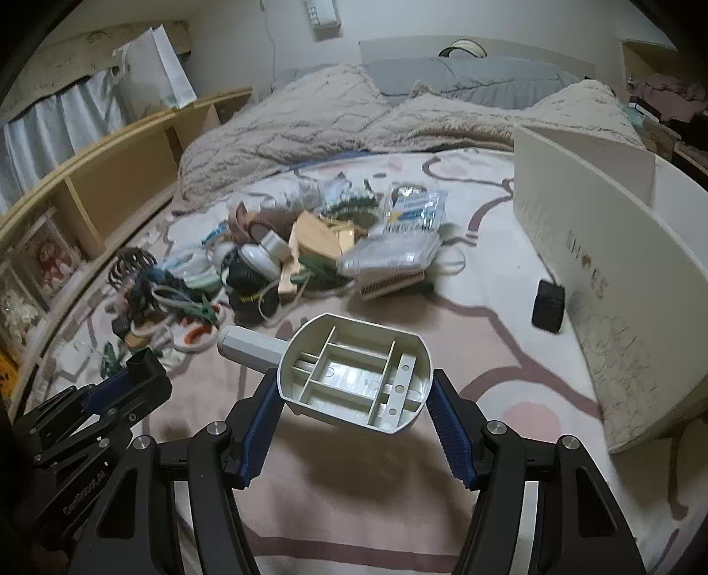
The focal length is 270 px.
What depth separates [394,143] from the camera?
0.506 meters

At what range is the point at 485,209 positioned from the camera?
11.79 inches

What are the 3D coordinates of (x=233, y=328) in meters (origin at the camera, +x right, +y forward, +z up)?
(-0.065, 0.135, -0.013)

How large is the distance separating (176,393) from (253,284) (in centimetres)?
12.3

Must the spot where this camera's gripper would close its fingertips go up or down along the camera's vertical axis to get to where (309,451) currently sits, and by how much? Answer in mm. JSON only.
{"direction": "down", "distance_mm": 52}

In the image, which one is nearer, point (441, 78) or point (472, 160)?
point (472, 160)

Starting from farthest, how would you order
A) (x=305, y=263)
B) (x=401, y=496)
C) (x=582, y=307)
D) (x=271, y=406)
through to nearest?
(x=305, y=263) > (x=582, y=307) > (x=401, y=496) > (x=271, y=406)

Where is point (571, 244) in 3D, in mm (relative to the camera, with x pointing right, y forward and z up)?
(162, 156, 46)

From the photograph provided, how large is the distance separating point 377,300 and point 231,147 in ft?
1.921

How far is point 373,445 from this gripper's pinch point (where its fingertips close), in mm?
48

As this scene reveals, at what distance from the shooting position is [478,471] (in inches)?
2.37

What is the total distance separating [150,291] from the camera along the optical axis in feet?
0.783

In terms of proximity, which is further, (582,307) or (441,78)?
(441,78)

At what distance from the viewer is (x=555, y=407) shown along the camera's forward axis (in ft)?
0.422

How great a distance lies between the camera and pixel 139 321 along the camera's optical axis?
0.255 meters

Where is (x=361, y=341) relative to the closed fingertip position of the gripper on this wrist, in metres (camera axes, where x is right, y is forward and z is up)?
(0.001, -0.004, 0.020)

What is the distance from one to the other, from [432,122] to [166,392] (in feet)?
2.015

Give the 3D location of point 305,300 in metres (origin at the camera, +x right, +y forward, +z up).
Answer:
(-0.046, 0.247, 0.004)

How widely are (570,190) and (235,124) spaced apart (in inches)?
31.92

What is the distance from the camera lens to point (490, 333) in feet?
0.591

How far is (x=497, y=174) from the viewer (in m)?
0.364

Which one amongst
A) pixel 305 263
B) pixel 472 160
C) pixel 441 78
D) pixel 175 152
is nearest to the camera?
pixel 305 263

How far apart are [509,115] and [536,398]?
22.96 inches

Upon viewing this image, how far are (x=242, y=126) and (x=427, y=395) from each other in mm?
793

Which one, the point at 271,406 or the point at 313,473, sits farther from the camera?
the point at 313,473

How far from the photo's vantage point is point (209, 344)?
8.97 inches

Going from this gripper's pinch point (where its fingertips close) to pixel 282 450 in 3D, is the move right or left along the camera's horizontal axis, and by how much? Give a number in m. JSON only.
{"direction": "left", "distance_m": 0.047}
